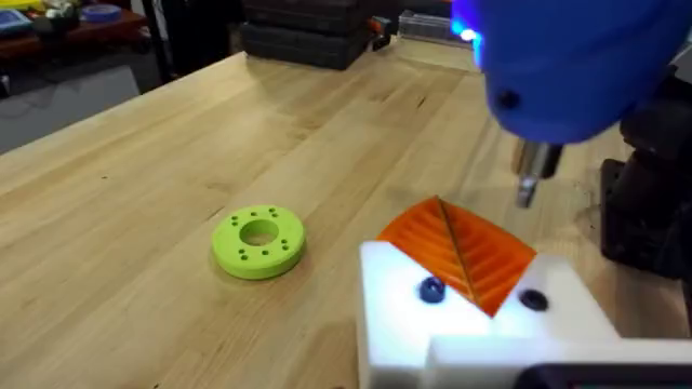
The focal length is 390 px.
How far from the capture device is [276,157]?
1.728 ft

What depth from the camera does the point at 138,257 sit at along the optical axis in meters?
0.379

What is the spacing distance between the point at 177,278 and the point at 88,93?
135.1 cm

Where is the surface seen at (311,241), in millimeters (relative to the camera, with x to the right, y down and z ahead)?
(-32, 44, 403)

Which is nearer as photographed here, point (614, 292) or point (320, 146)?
point (614, 292)

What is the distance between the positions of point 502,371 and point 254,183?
42.4cm

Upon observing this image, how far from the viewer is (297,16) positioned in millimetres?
757

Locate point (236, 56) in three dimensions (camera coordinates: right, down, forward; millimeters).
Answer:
(-223, -296, 822)

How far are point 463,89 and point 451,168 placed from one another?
0.898 feet

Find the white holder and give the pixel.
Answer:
[416,325]

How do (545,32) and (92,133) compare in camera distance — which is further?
(92,133)

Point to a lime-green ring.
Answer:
[257,240]

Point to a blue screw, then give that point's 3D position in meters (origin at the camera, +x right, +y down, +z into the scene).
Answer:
[431, 291], at (0.026, 0.027, 0.115)

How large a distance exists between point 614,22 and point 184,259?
37.8cm

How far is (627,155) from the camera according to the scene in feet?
1.832

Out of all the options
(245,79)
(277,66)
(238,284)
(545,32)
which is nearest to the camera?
(545,32)

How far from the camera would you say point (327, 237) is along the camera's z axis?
0.408m

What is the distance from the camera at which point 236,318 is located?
0.329 m

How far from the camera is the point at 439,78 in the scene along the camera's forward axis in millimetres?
765

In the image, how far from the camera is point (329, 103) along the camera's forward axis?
0.662 m
